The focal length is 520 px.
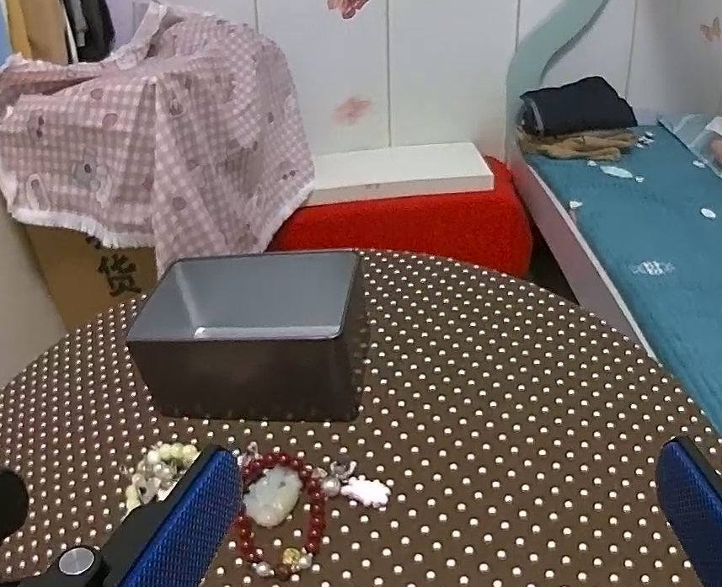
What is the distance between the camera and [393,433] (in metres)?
0.309

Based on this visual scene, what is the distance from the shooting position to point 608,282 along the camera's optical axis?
0.925 m

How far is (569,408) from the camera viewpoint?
0.997 ft

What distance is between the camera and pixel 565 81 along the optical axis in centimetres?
150.1

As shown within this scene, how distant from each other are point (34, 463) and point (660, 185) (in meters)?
1.407

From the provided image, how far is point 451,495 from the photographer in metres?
0.266

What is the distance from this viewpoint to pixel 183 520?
0.086 meters

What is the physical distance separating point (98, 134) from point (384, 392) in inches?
32.25

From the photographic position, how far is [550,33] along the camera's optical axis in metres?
1.408

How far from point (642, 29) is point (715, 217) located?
77.3cm

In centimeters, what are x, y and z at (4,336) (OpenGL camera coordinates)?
(-78.3, -8.4, -93.9)

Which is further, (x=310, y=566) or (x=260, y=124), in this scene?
(x=260, y=124)

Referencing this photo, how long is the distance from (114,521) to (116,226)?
0.764m

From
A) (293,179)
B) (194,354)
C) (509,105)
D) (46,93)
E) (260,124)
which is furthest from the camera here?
(509,105)

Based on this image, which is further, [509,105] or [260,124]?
[509,105]

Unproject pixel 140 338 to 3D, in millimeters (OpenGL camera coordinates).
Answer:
(-137, -27, -302)

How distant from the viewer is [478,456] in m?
0.285

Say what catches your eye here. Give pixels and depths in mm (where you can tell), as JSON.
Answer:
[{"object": "red bracelet", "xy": [281, 515]}, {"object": "pale bracelet", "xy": [157, 473]}, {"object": "tin", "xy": [250, 338], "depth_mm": 286}, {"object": "pink charm", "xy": [368, 492], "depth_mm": 267}]
